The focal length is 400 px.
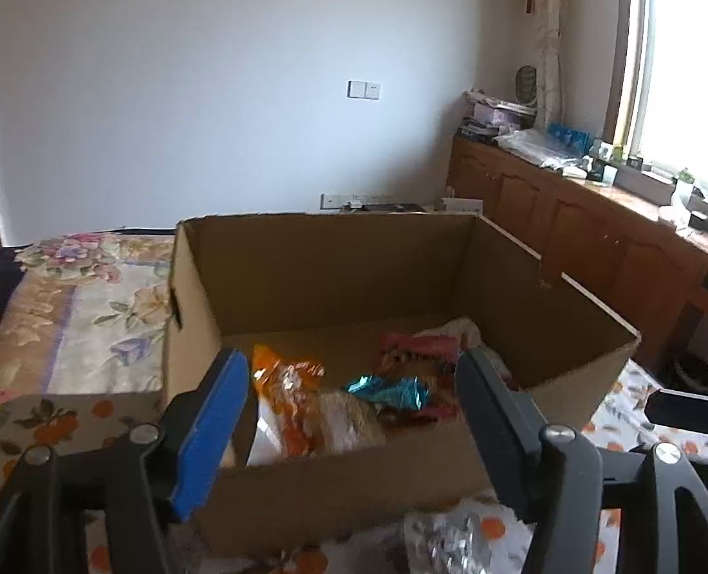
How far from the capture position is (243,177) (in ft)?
6.05

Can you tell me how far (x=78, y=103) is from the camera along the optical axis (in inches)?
52.68

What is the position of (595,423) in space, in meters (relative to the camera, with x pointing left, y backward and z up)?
(-0.235, -0.319, -0.140)

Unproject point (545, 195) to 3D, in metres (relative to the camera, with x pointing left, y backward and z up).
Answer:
(-0.859, -1.589, 0.395)

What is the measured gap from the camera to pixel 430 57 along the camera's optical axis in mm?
1828

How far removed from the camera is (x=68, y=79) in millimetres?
1258

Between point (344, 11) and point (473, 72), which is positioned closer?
point (344, 11)

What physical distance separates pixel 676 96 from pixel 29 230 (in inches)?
130.02

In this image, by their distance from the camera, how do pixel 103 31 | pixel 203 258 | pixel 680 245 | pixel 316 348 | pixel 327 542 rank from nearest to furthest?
pixel 327 542, pixel 203 258, pixel 316 348, pixel 680 245, pixel 103 31

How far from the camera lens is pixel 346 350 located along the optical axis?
15.34 inches

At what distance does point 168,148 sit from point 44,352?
135.5 cm

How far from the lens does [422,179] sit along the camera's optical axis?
2.21 meters

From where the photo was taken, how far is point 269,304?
1.243 feet

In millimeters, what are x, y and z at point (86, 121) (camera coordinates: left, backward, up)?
(1244, -1402, 733)

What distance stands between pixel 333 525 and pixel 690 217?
1.67m

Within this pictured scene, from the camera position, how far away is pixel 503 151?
5.887 ft

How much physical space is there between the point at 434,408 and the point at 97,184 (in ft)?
6.25

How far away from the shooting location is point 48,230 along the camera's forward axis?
1.57 metres

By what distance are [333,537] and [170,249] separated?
0.99 metres

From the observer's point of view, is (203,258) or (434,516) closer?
(434,516)

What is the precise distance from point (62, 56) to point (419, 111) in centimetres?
186.5

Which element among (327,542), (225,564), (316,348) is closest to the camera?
(225,564)

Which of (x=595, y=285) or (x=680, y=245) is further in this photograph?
(x=595, y=285)
